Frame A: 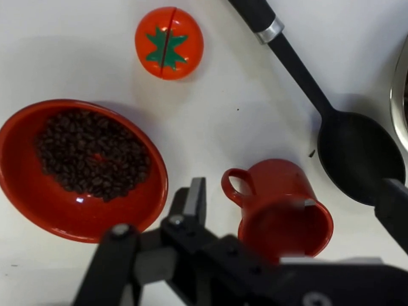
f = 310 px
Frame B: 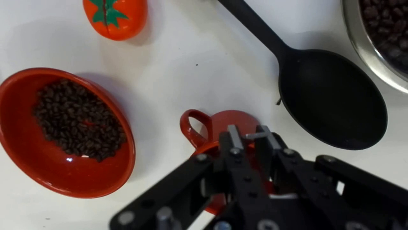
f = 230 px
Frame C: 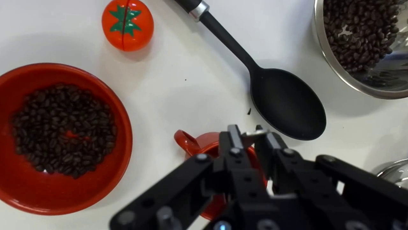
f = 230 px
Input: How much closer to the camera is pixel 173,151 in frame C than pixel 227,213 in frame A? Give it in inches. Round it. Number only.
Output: 3
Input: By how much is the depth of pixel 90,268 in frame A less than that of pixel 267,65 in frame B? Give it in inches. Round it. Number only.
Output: 6
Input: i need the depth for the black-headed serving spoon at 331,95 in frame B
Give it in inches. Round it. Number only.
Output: 9
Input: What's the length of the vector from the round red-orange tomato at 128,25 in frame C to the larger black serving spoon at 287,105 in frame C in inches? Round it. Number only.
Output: 8
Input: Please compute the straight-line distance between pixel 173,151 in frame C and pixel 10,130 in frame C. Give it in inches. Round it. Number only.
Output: 8
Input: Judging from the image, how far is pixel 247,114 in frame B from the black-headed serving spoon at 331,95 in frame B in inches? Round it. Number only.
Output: 3
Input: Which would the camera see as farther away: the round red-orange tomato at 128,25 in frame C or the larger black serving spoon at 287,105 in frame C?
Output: larger black serving spoon
